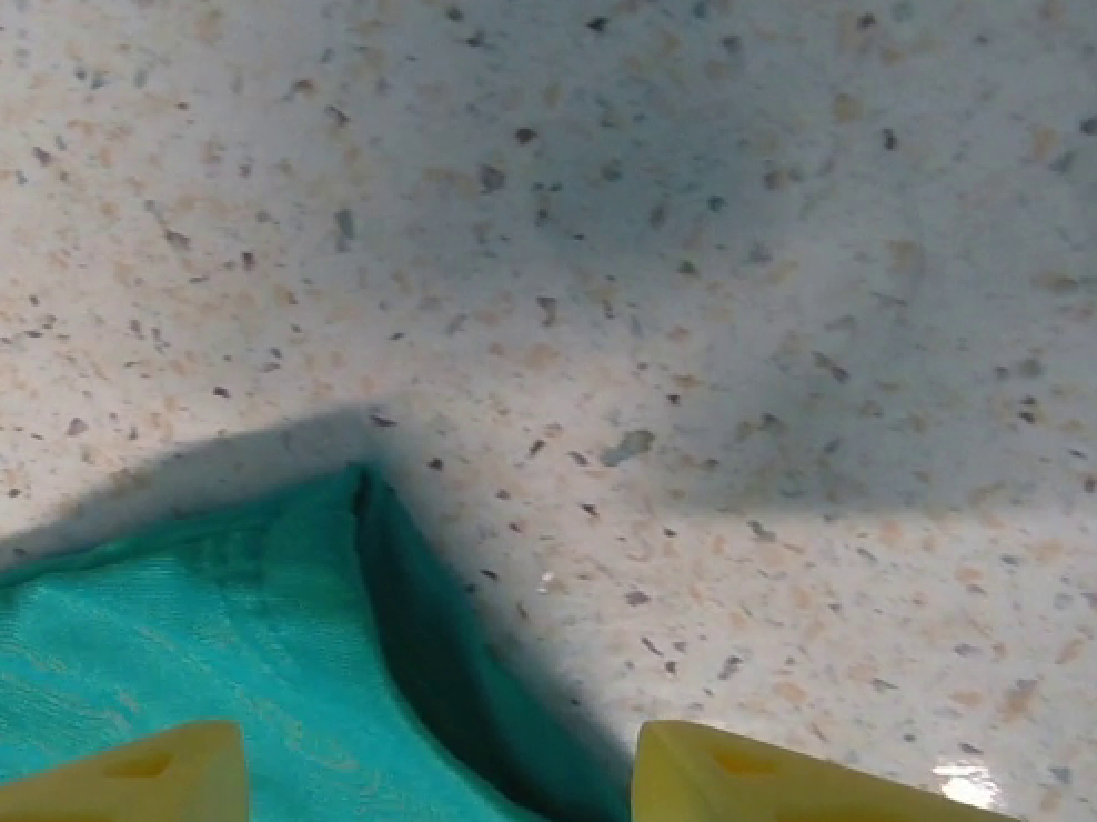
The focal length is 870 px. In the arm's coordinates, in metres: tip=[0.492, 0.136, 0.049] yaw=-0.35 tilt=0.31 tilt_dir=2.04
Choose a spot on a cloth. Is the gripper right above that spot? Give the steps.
Cloth: pixel (300, 618)
Spot straight below the gripper: (490, 626)
Gap right in the picture ≈ -0.024 m
Gap up in the picture ≈ 0.004 m
Picture right, in the arm's axes = (cos(yaw), sin(yaw)) = (cos(-0.35), sin(-0.35)) = (0.939, -0.343)
Picture up, in the arm's axes = (-sin(yaw), cos(yaw)) = (0.343, 0.939)
Move = gap right × picture right + gap up × picture up = -0.024 × (0.939, -0.343) + 0.004 × (0.343, 0.939) = (-0.021, 0.012) m
Goal = tip + move = (0.492, 0.136) + (-0.021, 0.012) = (0.471, 0.148) m
Length of the move = √((-0.021)² + 0.012²) = 0.024 m
Lined up (within 0.02 m)? 0.024 ≥ 0.02, so no
